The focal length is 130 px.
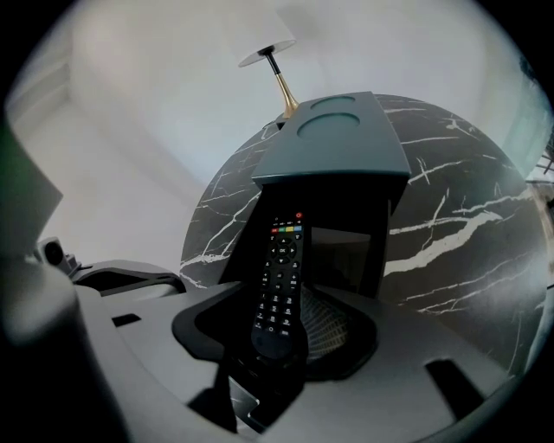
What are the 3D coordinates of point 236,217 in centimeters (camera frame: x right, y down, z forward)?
(-7.1, -0.3, 22.5)

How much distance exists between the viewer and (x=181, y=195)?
1059 millimetres

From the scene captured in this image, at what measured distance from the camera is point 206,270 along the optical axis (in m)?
0.198

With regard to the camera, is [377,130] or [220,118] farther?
[220,118]

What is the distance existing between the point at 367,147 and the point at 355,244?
9.3 centimetres

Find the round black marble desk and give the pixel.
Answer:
(459,234)

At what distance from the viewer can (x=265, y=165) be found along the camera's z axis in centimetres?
14.3

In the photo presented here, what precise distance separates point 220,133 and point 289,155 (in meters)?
0.591

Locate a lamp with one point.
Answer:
(268, 48)

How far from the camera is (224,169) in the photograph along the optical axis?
0.367 metres

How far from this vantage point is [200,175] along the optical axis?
799mm

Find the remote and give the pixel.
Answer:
(281,281)

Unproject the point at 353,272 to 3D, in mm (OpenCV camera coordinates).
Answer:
(72, 51, 108)

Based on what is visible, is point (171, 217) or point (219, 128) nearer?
point (219, 128)

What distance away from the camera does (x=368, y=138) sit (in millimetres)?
99

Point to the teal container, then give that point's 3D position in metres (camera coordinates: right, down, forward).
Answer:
(333, 156), at (0.051, -0.057, 0.105)

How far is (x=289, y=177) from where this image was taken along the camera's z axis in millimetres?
121

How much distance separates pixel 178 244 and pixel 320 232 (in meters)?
1.336

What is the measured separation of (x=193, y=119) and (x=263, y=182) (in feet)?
2.150

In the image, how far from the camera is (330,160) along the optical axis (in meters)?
0.104

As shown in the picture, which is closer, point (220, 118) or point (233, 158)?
point (233, 158)
